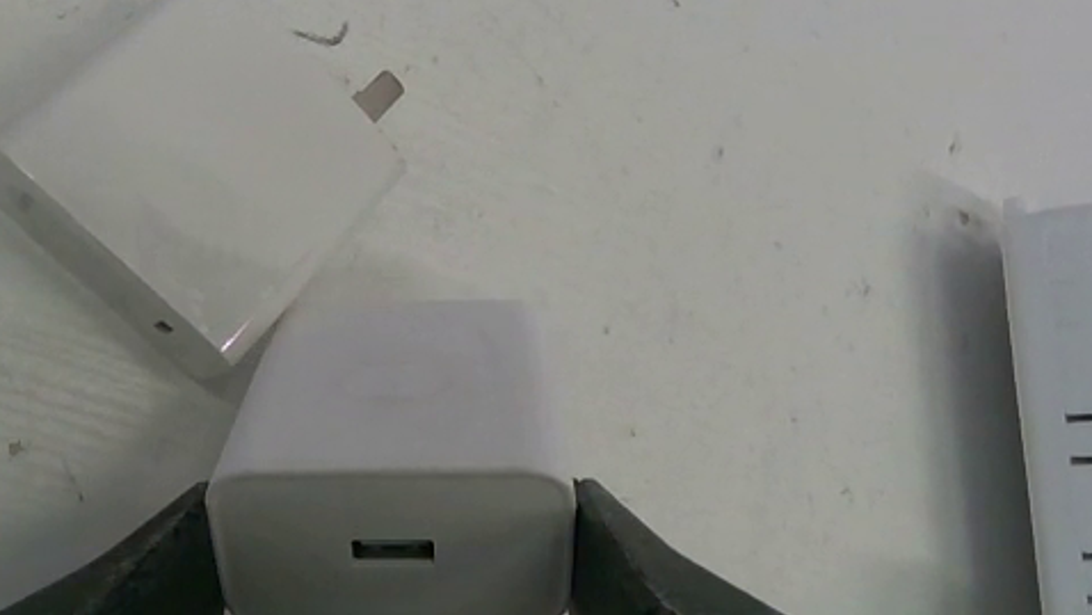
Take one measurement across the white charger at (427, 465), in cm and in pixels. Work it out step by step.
True span ≈ 4.9 cm
Opposite edges: (218, 465), (560, 465)
Apparent span = 560 − 218 = 342 px
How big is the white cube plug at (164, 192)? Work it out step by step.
True span ≈ 6.1 cm
Opposite edges: (86, 285), (297, 38)
Apparent span = √((297 − 86)² + (285 − 38)²) = 325 px
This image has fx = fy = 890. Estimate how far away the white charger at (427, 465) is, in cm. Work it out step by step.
Depth = focal length × true span / apparent span = 890 × 4.9 / 342 = 12.8 cm
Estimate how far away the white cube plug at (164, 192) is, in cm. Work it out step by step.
Depth = focal length × true span / apparent span = 890 × 6.1 / 325 = 16.7 cm
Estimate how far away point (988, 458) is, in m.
0.318
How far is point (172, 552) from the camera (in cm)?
11.4
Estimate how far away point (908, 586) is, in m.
0.287
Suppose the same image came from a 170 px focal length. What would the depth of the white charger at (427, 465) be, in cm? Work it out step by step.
Depth = focal length × true span / apparent span = 170 × 4.9 / 342 = 2.4 cm
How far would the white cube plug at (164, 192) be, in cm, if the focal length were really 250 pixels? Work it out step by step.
Depth = focal length × true span / apparent span = 250 × 6.1 / 325 = 4.7 cm
